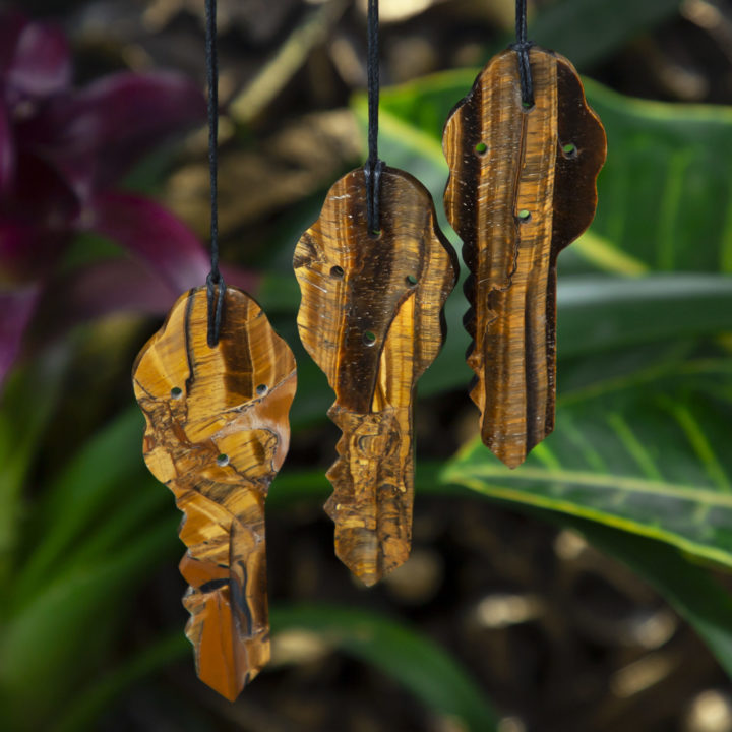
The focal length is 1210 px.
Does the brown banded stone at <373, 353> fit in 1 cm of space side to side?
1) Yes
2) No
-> 2
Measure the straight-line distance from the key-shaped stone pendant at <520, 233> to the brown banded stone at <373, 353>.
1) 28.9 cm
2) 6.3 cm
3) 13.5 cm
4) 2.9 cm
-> 4
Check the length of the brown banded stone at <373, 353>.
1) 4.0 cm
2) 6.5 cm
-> 2
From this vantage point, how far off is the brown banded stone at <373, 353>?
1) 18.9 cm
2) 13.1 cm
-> 1
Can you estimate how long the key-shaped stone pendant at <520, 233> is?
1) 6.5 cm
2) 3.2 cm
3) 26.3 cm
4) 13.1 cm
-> 1
